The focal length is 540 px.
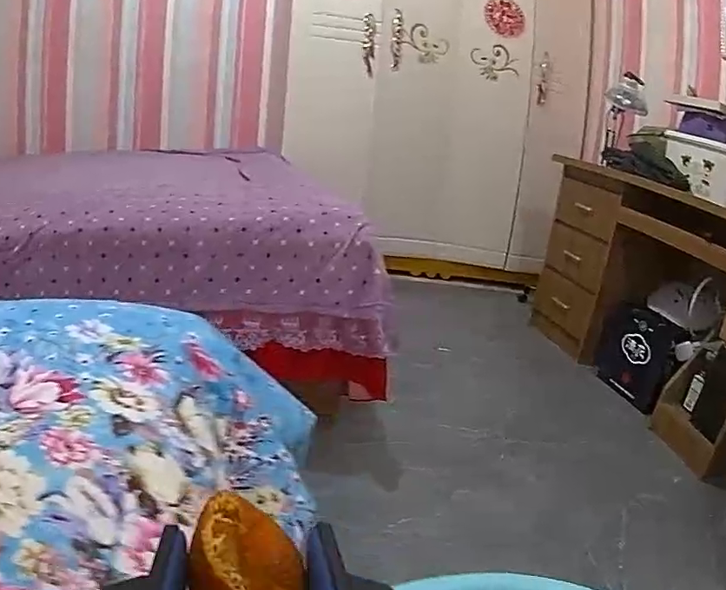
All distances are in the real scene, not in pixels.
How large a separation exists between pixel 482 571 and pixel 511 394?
78.1cm

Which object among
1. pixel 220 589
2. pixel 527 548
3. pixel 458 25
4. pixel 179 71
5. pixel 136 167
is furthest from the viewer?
pixel 179 71

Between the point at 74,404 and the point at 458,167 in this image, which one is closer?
the point at 74,404

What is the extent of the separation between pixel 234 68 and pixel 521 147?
1522mm

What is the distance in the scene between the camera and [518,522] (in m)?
1.01

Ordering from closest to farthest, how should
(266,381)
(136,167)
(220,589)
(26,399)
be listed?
(220,589) → (26,399) → (266,381) → (136,167)

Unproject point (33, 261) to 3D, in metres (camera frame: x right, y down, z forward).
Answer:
(-0.600, -0.085, 0.860)

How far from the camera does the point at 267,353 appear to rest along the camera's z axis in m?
1.05

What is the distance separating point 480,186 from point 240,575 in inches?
103.73

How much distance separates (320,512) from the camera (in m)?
0.94

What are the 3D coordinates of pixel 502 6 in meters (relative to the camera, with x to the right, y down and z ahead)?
(0.755, -1.446, 2.335)

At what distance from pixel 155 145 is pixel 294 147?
90.0 cm

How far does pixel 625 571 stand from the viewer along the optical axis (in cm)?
90.5

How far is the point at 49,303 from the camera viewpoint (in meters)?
0.41

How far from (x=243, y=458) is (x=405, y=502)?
732 mm

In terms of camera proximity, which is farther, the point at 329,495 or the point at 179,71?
the point at 179,71

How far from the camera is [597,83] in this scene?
2.56 meters

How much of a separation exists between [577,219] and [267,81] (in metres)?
1.73

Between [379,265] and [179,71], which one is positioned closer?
[379,265]

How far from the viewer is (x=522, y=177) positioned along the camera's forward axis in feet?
8.62

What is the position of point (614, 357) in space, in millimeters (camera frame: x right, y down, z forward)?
(928, 183, 1800)

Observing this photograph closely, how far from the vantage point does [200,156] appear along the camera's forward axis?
2.04m

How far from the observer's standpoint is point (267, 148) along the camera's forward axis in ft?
8.71
